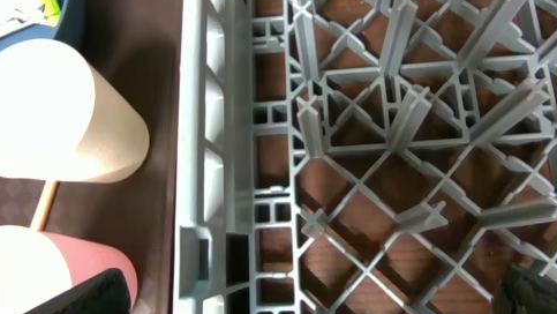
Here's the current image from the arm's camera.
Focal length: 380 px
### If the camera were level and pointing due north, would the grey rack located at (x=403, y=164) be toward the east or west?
East.

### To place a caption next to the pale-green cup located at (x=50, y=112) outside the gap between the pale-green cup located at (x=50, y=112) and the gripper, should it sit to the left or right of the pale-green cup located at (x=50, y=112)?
Left.

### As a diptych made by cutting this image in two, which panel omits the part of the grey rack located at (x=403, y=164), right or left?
Left.

